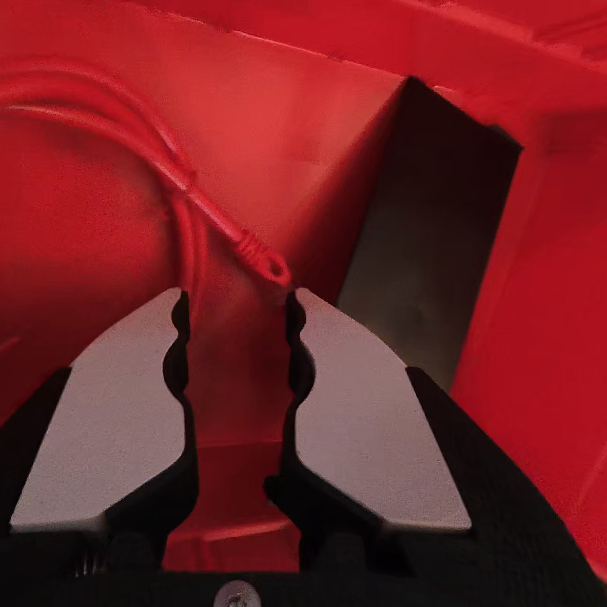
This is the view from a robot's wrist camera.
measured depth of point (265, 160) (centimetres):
17
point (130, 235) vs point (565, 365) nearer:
point (130, 235)
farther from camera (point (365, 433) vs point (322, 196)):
point (322, 196)
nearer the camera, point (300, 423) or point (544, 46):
point (300, 423)
